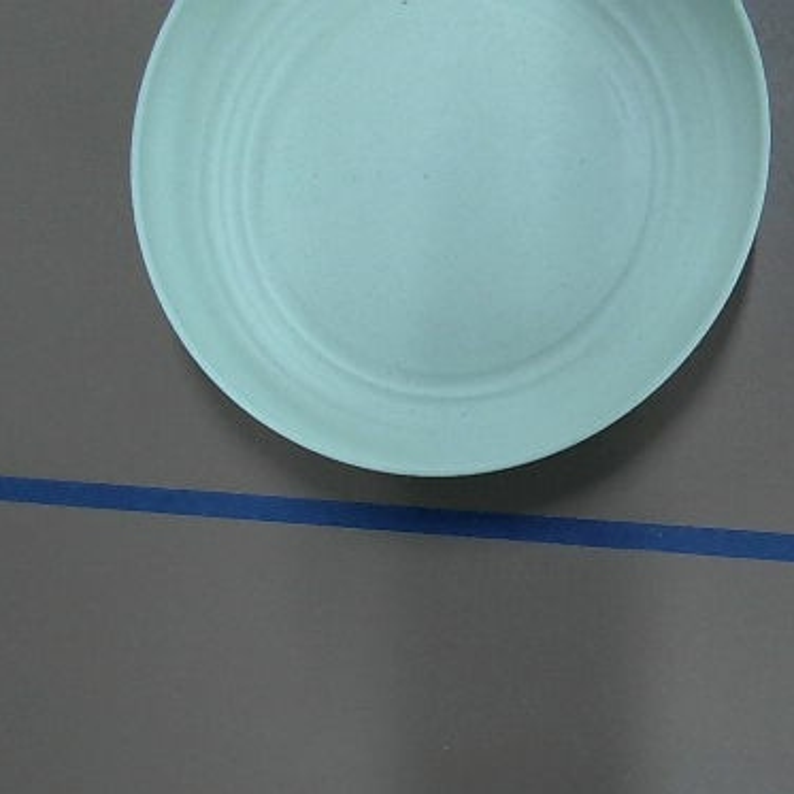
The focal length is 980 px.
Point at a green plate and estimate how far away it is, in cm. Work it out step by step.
Location: (443, 228)
Endpoints: (139, 237), (752, 237)
Size in pixels = 752 - 139 = 613 px
True size: about 22.1 cm
Distance from the camera = focal length * true size / size in pixels = 980 * 22.1 / 613 = 35.3 cm
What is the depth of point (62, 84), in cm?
39.8
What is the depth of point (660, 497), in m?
0.365
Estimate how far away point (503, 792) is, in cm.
37.2
